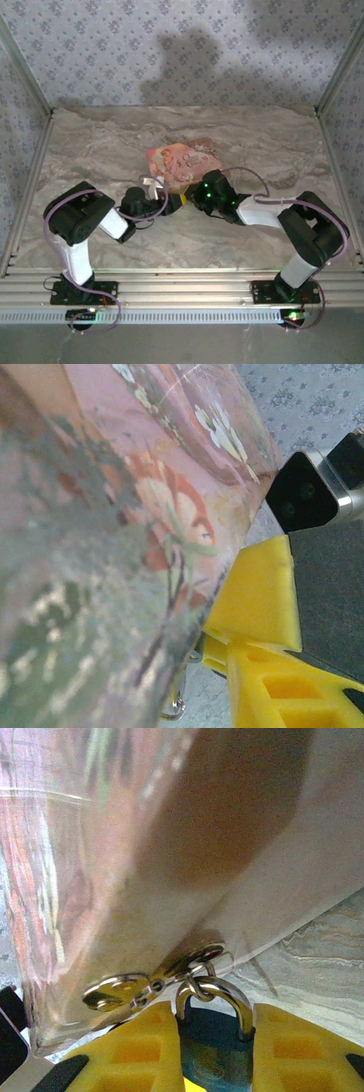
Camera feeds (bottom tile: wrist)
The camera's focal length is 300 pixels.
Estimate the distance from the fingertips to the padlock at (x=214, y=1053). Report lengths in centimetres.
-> 1.1 centimetres
